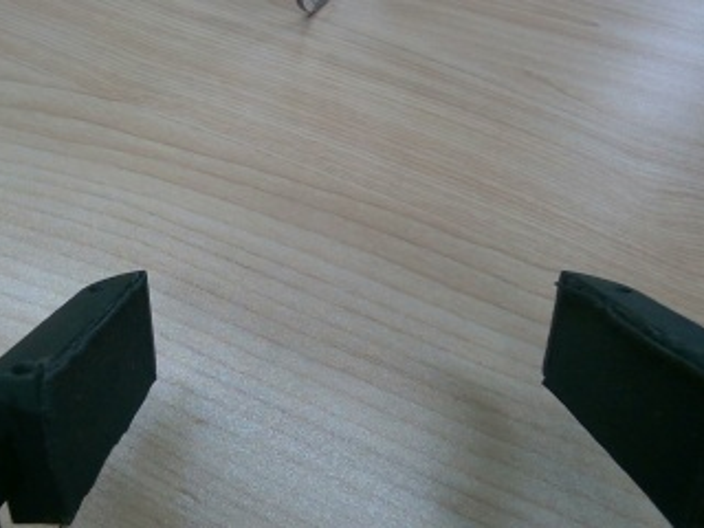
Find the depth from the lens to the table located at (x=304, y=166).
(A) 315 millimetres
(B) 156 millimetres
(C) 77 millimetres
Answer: B
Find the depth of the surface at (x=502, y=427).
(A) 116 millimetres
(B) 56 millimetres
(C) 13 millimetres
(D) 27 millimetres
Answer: A
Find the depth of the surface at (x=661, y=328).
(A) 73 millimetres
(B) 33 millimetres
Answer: A
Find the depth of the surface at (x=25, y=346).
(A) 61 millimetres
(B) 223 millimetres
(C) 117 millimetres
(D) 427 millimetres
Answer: A
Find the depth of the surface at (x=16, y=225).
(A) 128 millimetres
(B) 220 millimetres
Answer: A
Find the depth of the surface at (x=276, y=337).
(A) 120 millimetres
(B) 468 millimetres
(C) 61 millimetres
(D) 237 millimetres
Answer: A
